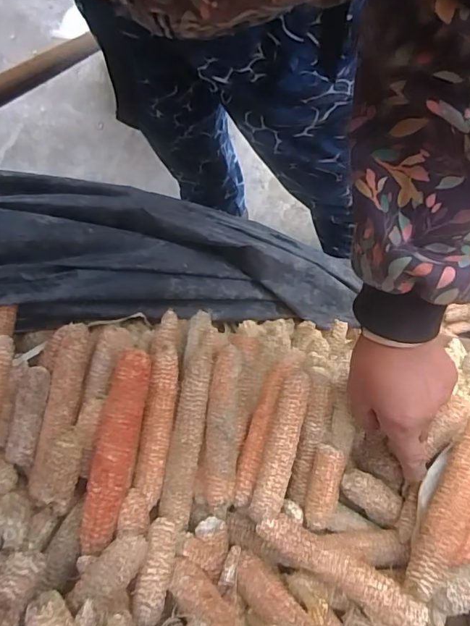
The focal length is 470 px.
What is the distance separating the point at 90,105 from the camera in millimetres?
1262

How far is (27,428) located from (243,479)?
199 millimetres

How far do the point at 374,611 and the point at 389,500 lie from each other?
9.7cm

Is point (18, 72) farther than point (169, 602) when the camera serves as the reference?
Yes

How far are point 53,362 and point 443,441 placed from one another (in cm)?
37.0

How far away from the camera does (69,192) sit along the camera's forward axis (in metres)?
0.532

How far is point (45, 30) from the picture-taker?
135.3cm

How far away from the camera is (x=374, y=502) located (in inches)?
16.53

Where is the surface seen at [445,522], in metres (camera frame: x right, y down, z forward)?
(0.167, 0.166, 0.365)

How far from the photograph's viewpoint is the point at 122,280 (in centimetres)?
48.7

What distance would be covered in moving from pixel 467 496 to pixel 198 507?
0.770 feet

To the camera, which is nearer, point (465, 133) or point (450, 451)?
point (465, 133)

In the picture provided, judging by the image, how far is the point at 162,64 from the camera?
616mm

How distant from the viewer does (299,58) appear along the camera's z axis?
1.701 feet

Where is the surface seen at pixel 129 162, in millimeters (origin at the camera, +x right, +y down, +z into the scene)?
(-278, -399, 1242)

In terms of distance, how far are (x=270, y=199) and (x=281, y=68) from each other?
65.7cm

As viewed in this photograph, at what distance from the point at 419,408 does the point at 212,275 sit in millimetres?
305

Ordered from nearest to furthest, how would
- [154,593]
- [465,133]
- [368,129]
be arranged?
[465,133]
[368,129]
[154,593]

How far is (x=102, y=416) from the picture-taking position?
406 mm

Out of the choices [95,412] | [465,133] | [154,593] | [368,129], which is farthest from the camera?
[95,412]

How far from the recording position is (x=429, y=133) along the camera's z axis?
0.978ft

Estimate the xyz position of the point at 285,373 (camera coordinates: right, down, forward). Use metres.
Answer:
(0.050, 0.060, 0.455)

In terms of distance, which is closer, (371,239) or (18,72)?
(371,239)
